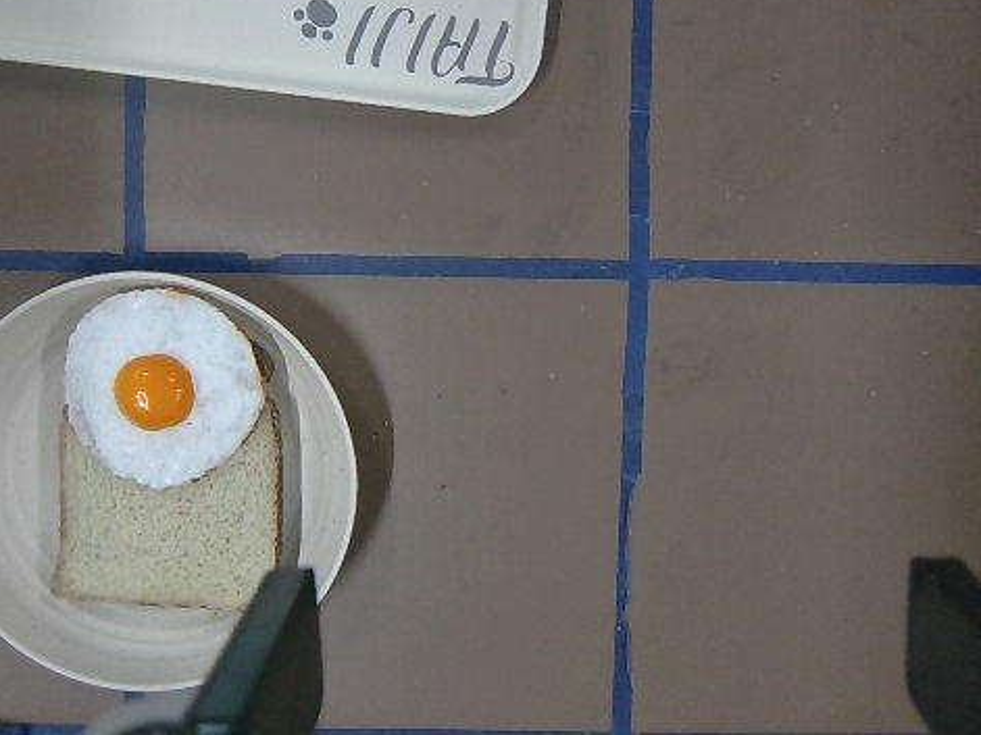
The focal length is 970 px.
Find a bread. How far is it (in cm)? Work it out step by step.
Location: (200, 542)
Opposite edges: (60, 497), (281, 506)
Span in pixels = √((281 - 60)² + (506 - 497)²) = 221 px
True span ≈ 10.5 cm
Distance from the camera = focal length · true span / span in pixels = 970 · 10.5 / 221 = 46.1 cm
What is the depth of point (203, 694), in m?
0.112
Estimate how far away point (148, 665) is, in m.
0.467
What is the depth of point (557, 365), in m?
0.476
